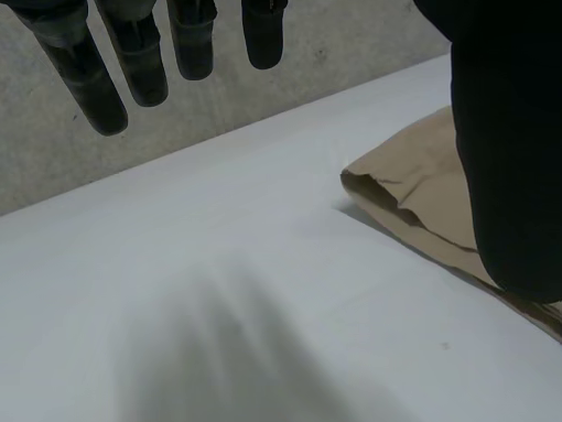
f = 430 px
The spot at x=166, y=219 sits 522 millimetres from the camera.
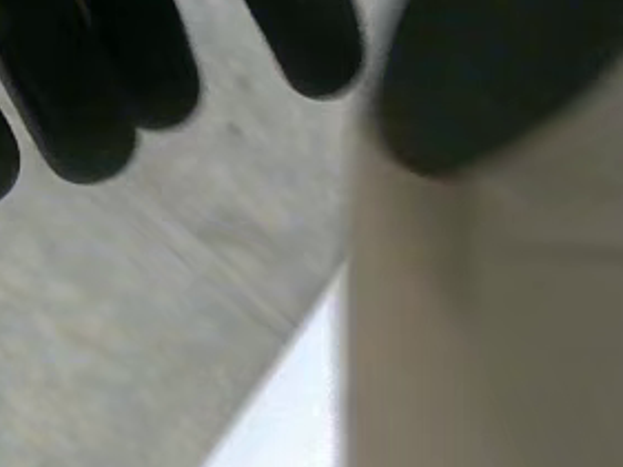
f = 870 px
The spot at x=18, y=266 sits 645 millimetres from the camera.
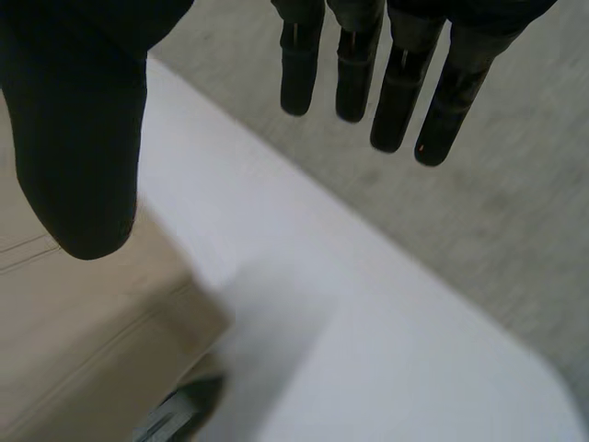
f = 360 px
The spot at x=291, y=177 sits 645 millimetres from the camera.
